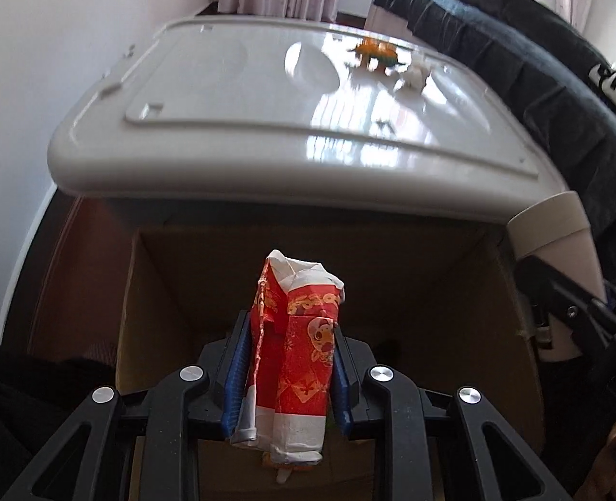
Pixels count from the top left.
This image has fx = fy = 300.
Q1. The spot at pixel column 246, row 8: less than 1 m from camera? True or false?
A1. false

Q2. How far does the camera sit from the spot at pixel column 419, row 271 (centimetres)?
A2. 34.2 cm

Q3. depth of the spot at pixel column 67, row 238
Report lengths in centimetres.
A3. 50.4 cm

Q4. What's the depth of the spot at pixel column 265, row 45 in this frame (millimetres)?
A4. 354 mm

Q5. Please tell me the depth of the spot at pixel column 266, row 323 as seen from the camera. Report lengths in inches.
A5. 3.8 in

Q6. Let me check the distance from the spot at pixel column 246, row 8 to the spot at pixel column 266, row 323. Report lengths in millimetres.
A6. 2181 mm

